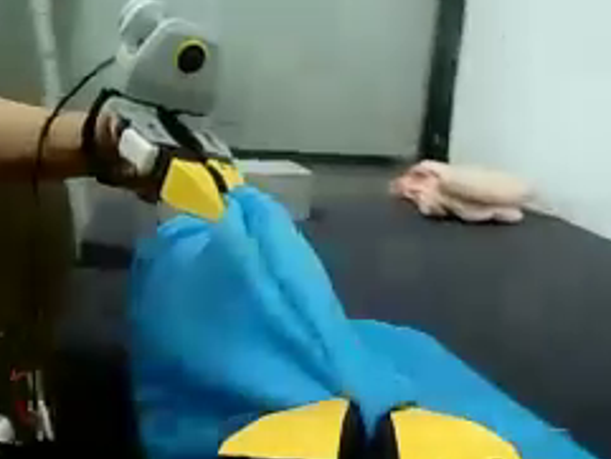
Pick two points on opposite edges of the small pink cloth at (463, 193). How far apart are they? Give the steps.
Real size ≈ 22.4 cm
Edge pixels: (391, 183), (527, 202)
Apparent size = sqrt((527 - 391)^2 + (202 - 183)^2) = 137 px
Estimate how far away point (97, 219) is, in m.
0.578
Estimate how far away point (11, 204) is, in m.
0.870
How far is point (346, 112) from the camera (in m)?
1.117
